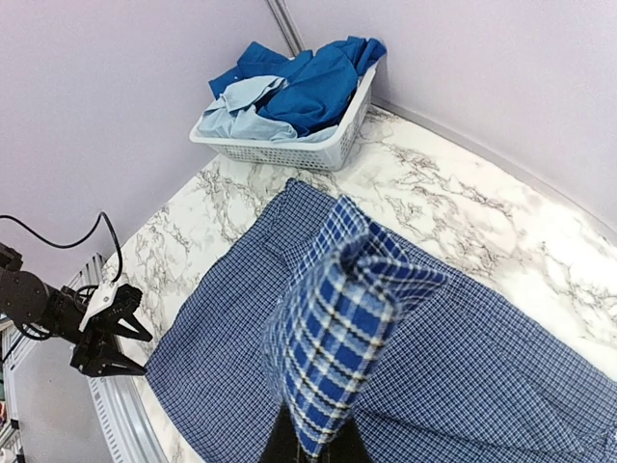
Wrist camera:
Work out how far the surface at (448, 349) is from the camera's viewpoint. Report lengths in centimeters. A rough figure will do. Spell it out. thirty-four centimetres
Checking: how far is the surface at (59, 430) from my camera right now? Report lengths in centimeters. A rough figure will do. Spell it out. fifty centimetres
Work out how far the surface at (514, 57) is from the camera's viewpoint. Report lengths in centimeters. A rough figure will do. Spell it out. thirty-two centimetres
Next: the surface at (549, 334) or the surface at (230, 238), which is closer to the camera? the surface at (549, 334)
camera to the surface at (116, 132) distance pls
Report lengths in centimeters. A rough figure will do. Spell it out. sixty-three centimetres
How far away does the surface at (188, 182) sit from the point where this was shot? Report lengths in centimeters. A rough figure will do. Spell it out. seventy-four centimetres
